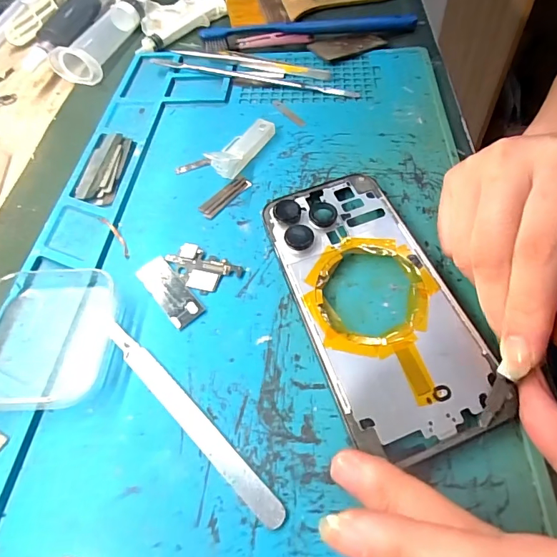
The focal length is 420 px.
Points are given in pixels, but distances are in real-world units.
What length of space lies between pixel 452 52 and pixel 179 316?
124.3cm

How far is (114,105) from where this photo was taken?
12.14 inches

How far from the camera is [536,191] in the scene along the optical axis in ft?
0.538

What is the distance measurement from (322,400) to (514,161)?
0.438ft

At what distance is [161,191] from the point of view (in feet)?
0.870

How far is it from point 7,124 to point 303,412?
0.307 meters

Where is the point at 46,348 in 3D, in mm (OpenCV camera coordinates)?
(-108, 30, 213)

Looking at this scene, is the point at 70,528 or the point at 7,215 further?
the point at 7,215

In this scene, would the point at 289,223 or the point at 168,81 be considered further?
the point at 168,81

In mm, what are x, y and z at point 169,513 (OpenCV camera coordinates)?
(-40, 86, 179)

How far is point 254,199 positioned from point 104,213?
0.291ft

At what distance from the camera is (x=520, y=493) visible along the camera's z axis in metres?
0.168

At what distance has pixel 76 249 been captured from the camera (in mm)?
244

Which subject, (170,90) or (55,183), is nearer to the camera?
(55,183)

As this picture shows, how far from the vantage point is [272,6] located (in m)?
0.367

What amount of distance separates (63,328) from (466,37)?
1.269m

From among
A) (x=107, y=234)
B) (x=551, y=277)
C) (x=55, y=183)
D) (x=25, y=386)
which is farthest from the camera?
(x=55, y=183)

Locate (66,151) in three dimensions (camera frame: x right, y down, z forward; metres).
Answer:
(-0.151, -0.093, 0.301)

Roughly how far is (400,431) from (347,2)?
376 millimetres

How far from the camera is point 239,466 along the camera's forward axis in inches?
7.20

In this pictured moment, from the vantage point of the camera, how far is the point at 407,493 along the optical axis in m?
0.157

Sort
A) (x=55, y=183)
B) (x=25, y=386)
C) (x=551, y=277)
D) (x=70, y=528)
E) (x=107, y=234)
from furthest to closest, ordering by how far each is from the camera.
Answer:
(x=55, y=183), (x=107, y=234), (x=25, y=386), (x=70, y=528), (x=551, y=277)

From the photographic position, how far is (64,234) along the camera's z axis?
0.250m
